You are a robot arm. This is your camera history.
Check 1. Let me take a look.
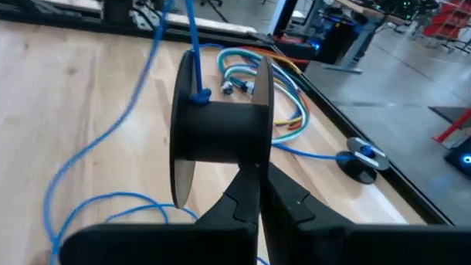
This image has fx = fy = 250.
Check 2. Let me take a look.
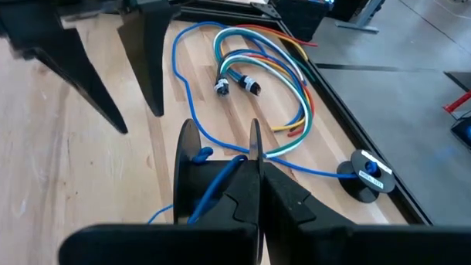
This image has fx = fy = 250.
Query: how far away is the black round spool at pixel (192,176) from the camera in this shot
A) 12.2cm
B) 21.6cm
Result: A
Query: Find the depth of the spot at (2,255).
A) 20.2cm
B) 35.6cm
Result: A
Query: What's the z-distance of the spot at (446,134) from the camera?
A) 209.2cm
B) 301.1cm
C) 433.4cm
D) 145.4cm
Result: A
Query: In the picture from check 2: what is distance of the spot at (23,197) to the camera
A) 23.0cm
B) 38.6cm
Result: A
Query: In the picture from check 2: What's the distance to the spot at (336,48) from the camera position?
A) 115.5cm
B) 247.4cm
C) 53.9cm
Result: B
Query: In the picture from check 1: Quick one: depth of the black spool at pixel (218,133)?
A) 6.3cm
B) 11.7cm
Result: B
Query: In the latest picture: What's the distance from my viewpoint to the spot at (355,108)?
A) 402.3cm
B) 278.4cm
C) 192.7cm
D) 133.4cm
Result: C
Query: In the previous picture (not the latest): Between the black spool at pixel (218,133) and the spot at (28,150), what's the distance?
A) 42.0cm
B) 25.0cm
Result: B
